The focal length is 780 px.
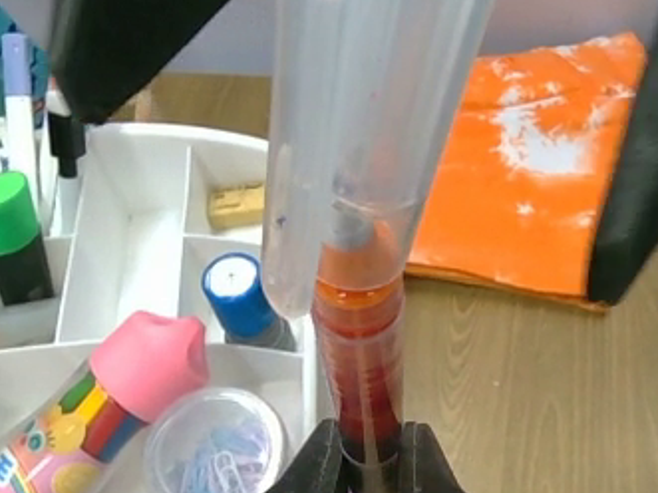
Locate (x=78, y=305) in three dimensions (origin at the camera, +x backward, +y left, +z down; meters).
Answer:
(-0.382, 0.118, 0.029)

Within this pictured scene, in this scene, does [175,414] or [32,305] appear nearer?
[175,414]

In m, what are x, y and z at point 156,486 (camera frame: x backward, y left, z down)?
(-0.302, 0.067, 0.093)

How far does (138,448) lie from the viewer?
34.3cm

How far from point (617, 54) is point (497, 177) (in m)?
0.207

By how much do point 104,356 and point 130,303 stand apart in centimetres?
11.0

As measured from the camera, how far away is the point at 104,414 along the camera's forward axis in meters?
0.319

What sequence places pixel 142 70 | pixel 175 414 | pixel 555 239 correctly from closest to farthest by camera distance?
pixel 142 70 < pixel 175 414 < pixel 555 239

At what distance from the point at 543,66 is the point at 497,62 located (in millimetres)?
44

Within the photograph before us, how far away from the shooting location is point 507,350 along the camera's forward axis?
60.3 cm

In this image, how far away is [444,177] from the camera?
0.685 metres

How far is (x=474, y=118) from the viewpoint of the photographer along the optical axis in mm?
713

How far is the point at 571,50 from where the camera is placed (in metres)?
0.788

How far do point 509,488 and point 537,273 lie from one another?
0.179 m

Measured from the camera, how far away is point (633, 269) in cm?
9.3

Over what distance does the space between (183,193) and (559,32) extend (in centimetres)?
52.5

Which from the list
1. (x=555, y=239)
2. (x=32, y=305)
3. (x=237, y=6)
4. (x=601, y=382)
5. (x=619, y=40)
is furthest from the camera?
(x=237, y=6)

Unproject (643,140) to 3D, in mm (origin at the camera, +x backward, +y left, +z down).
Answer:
(-89, -37, -12)

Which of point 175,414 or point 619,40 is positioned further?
point 619,40

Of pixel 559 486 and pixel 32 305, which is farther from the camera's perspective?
pixel 559 486

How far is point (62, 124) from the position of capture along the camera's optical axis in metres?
0.388

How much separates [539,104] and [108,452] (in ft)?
1.673

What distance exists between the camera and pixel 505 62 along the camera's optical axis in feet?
2.500
